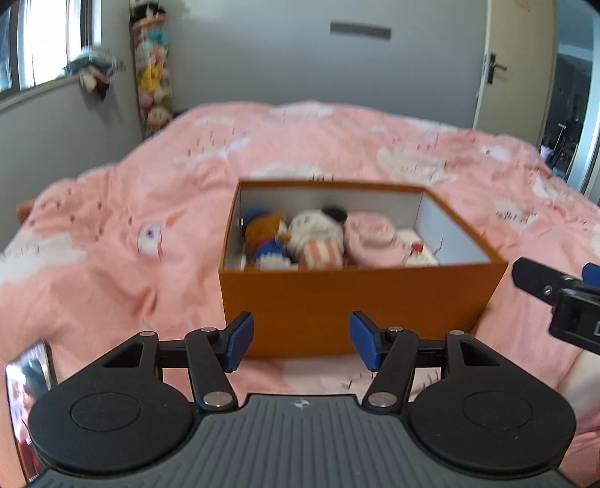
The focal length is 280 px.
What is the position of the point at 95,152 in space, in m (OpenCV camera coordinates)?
(-1.285, -0.614, 1.320)

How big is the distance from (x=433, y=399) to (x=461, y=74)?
7.522ft

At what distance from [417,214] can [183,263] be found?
14.90 inches

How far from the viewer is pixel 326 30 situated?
4.849ft

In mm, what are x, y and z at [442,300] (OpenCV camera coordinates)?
(143, 50, 255)

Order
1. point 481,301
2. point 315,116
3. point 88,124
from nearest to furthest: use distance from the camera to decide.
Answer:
point 481,301, point 315,116, point 88,124

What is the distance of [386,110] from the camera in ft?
5.878

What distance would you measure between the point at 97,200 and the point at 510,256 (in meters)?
0.747

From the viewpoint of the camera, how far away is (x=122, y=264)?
1.036 feet

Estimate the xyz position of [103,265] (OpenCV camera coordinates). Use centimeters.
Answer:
(-23.8, 1.8, 27.5)

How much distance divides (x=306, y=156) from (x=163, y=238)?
1.050ft

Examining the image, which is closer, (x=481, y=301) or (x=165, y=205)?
(x=481, y=301)

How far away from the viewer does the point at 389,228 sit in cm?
41.3

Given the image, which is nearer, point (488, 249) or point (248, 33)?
point (488, 249)

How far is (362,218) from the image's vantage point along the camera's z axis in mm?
420

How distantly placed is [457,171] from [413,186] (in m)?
0.366

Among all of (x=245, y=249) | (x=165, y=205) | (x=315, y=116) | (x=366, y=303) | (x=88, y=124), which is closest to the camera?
(x=366, y=303)

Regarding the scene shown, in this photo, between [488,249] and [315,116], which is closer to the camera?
[488,249]

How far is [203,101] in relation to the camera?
1810 millimetres

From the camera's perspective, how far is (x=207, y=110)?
1.047m

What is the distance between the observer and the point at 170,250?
0.373 m

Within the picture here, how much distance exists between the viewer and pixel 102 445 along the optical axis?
3.5cm

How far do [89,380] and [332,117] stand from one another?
3.676 ft
